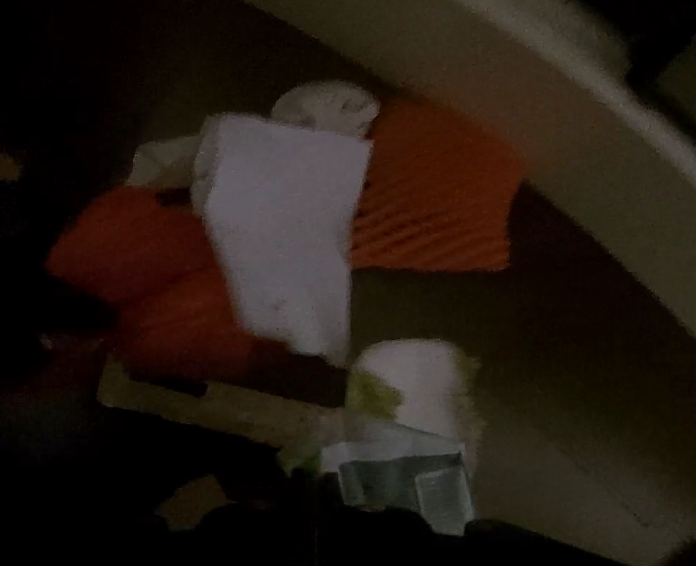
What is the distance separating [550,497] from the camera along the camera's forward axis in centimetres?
26.1

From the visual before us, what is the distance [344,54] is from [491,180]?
0.105 metres

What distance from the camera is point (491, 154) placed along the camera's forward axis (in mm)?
262

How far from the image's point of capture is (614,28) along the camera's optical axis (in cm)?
19.8

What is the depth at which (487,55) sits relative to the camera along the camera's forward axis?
0.221 metres

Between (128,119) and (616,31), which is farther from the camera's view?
(128,119)

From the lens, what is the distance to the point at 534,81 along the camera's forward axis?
214 millimetres

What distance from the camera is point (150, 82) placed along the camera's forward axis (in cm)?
30.8

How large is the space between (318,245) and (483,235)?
8.5 centimetres

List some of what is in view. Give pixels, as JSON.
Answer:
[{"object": "crumpled grey-green printed wrapper", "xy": [406, 487]}]

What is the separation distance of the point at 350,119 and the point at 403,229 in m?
0.070

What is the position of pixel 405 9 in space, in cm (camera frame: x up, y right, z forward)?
(12.9, 2.8, 22.8)

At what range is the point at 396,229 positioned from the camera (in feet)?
0.855

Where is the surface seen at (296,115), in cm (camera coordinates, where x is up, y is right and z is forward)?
(9.1, -2.7, 28.0)

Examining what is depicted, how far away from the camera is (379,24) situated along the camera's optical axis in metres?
0.244
